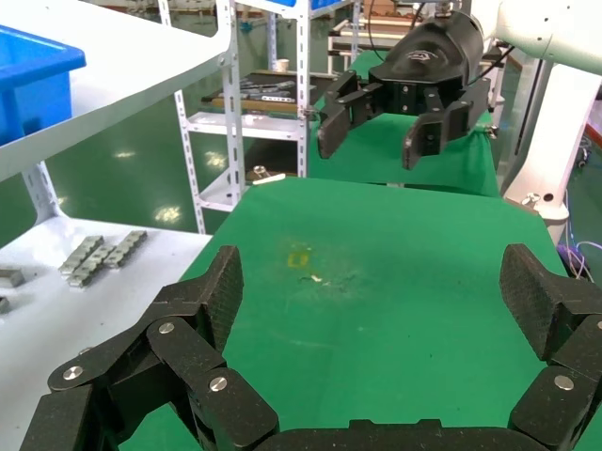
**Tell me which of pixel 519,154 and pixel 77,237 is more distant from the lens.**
pixel 519,154

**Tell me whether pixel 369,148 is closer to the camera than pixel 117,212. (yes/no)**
yes

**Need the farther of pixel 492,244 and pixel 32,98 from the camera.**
pixel 492,244

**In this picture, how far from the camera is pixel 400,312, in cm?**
56.6 centimetres

